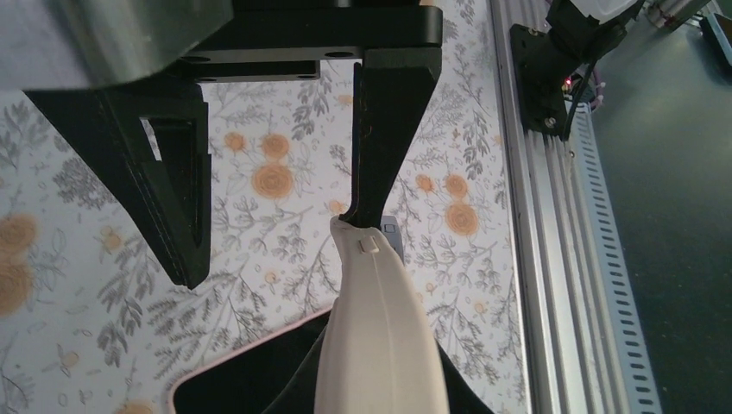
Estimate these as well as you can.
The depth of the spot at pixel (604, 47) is 43.6 cm.
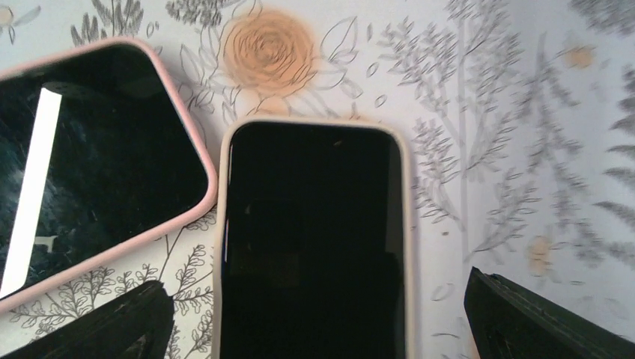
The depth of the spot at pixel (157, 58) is 12.1 cm.
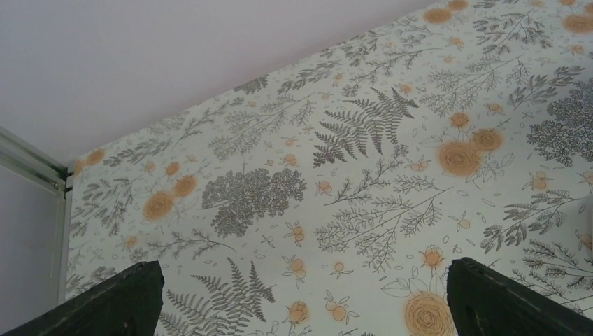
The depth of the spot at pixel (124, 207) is 39.3 cm.
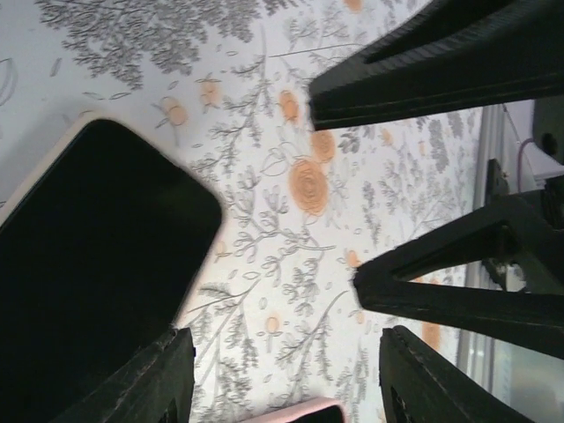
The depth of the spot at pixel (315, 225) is 25.9 cm.
